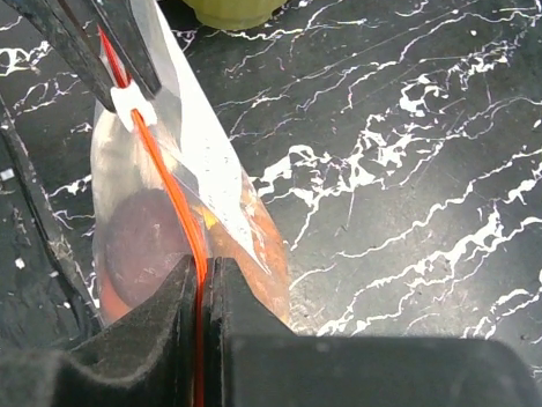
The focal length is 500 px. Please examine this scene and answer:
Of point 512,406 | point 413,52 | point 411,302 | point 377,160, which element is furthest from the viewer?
point 413,52

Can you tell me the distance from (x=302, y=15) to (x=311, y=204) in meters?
0.18

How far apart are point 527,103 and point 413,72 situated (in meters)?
0.11

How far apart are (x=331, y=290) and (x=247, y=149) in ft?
0.44

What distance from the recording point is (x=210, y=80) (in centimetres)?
43.5

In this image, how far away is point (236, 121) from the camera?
1.404 feet

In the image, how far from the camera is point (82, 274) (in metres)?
0.38

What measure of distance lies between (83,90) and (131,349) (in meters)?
0.39

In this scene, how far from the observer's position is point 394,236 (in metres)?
0.42

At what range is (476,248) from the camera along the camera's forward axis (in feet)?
1.39

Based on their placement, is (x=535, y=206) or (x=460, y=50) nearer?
(x=535, y=206)

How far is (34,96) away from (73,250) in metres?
0.14

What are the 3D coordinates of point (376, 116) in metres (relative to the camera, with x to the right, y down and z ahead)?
(0.090, -0.076, 0.445)

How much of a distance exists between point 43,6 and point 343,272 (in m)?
0.32

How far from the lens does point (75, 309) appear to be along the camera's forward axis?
37.4cm

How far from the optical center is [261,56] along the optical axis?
44.8cm

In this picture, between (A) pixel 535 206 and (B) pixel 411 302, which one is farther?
(A) pixel 535 206

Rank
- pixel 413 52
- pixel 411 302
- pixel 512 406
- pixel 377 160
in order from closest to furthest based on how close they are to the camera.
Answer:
pixel 512 406
pixel 411 302
pixel 377 160
pixel 413 52

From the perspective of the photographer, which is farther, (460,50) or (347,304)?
(460,50)

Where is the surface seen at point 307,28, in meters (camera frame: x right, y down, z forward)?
(0.033, -0.159, 0.461)

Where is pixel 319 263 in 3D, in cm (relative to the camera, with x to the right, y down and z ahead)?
(3.8, 4.7, 40.4)

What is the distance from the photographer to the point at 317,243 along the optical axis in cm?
40.8

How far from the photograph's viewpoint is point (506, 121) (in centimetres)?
45.9
